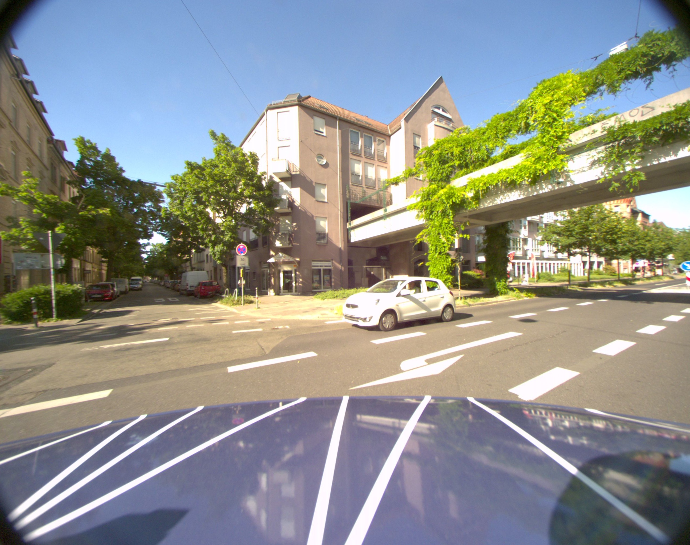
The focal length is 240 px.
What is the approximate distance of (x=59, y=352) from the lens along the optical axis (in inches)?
222

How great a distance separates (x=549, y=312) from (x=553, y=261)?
41230 mm

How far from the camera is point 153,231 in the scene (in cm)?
2833

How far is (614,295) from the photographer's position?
1729cm

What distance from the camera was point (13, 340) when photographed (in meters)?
7.05

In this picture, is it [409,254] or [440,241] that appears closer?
[440,241]

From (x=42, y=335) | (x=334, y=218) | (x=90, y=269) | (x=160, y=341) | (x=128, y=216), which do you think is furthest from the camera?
(x=90, y=269)

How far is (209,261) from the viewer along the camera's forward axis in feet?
132

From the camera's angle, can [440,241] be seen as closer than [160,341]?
No

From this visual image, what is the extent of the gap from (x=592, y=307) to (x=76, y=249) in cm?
2649

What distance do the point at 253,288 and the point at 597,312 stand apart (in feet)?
77.4

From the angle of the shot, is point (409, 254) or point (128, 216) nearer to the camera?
point (409, 254)

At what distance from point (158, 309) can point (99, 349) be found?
31.4 feet

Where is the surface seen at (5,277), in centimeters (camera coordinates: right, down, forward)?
(-2153, 13, 1532)

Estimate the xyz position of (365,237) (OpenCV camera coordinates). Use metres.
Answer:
(1.55, -3.05, 19.75)

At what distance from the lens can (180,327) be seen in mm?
8320

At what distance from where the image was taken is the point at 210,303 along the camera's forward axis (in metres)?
16.8

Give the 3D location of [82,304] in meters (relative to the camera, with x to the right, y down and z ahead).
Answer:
(-12.67, 1.42, 11.62)

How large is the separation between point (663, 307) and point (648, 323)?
5.87 metres

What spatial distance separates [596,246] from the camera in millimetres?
22425

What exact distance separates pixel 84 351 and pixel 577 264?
59314 millimetres

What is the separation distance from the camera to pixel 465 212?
11.8m

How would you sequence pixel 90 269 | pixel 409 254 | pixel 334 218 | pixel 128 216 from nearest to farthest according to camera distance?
pixel 334 218, pixel 409 254, pixel 128 216, pixel 90 269
